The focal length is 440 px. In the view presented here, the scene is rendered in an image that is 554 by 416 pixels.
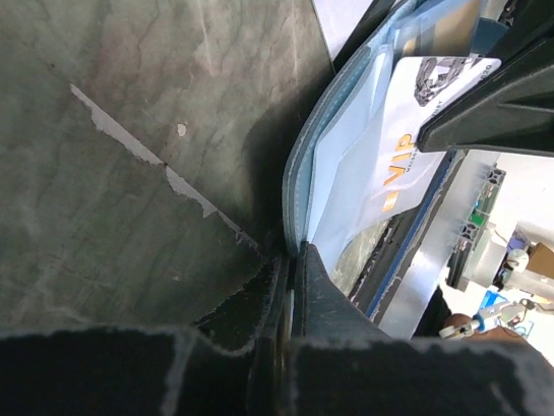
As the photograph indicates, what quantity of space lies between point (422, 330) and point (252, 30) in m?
1.128

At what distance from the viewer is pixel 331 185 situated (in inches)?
5.87

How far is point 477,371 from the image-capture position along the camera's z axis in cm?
3.1

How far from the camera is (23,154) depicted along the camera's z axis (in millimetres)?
68

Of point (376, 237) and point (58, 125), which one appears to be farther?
point (376, 237)

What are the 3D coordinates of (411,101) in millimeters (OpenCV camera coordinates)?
(52, -41, 165)

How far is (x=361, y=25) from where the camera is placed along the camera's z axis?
13.4 cm

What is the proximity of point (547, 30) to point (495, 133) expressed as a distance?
0.047m

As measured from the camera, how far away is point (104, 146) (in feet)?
0.258

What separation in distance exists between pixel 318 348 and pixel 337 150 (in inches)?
4.47

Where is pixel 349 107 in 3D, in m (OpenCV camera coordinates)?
(0.023, -0.031, 0.134)

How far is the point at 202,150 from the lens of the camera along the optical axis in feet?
0.328

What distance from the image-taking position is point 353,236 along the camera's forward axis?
193 millimetres

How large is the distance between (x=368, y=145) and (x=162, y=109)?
0.094 meters

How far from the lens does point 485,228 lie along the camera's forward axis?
0.947 m

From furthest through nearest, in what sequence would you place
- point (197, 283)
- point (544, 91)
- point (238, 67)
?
1. point (544, 91)
2. point (197, 283)
3. point (238, 67)

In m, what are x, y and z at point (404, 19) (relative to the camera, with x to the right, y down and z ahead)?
(0.045, -0.066, 0.149)

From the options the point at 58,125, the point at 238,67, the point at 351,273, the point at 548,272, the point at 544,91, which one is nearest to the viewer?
the point at 58,125

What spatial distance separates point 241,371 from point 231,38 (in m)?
0.070

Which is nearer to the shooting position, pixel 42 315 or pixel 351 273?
pixel 42 315

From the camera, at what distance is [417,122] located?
0.176 meters

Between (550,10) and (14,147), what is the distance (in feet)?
0.628

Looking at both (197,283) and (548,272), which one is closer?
(197,283)
